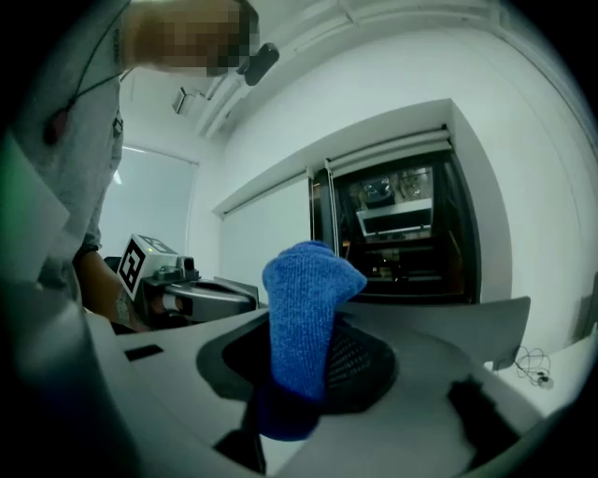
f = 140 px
What's the additional depth of point 298,109 compared with the spot at 302,279? Use centimetres.
71.8 cm
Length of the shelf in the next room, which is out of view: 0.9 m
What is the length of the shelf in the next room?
The shelf in the next room is 0.9 m long.
Of point 393,170 and point 234,244, which has the smaller depth?
Point 393,170
How far does point 200,166 lie from the point of view of this shot? Use centimetres.
143.5 cm
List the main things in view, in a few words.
Fabric item, person, window, table, marker cube, cable
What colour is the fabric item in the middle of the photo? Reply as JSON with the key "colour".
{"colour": "blue"}
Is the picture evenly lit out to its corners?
No, the corners fade to black around the round fisheye view.
Measure how far point 356,229 and point 234,244 are from each other. Use centimetres.
115.8 cm
